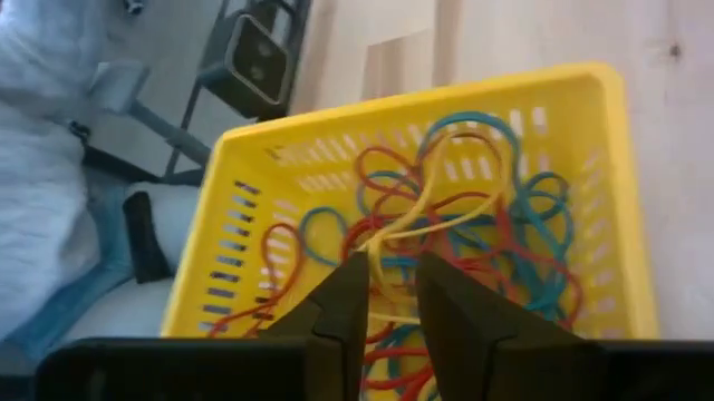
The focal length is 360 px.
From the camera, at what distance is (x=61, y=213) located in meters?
0.50

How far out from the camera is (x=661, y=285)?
4.68 inches

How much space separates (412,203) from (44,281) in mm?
583

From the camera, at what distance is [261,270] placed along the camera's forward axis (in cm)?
17.2

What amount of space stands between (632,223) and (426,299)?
0.05 meters

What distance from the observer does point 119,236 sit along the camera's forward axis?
0.61 metres

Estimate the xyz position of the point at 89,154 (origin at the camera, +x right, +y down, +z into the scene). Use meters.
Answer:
(-0.497, -0.091, 0.666)

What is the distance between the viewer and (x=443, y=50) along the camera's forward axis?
0.645 ft

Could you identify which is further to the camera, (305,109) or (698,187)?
(305,109)

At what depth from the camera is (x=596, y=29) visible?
0.529ft

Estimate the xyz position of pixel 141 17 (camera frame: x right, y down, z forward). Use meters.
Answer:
(-1.584, -1.358, 2.620)

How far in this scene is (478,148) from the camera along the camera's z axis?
13.0cm

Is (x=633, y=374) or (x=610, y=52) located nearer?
(x=633, y=374)

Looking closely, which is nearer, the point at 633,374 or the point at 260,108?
the point at 633,374

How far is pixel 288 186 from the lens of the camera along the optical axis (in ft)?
0.61

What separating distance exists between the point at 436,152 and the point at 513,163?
0.089ft

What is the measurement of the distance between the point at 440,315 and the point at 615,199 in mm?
50
